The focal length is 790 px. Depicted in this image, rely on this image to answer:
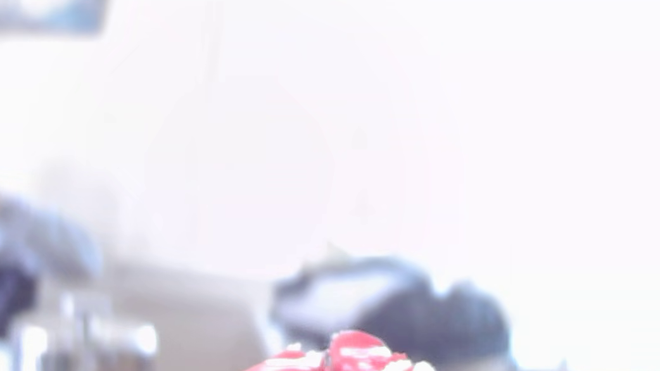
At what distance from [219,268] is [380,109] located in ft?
1.731

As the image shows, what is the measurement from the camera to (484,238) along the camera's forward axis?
186.8cm

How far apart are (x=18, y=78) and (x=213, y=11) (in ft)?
1.616

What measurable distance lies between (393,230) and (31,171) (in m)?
0.863

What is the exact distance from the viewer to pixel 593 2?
75.08 inches

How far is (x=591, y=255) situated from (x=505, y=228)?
262 millimetres

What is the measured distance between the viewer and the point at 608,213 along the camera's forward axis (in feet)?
6.276

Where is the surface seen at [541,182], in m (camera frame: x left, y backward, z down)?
(-0.532, -1.886, -0.010)

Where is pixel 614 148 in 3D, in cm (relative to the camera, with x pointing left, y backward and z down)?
(-75.1, -191.3, -9.9)

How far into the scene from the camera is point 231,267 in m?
1.790

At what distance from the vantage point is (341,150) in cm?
182.1

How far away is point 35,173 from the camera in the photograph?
68.12 inches

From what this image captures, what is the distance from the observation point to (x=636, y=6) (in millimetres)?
1924

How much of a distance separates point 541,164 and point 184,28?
0.929m

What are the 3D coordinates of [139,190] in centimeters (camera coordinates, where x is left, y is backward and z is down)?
(43.5, -176.2, 1.2)

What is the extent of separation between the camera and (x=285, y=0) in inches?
71.01

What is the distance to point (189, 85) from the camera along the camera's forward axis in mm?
1776

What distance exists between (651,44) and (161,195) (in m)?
1.353
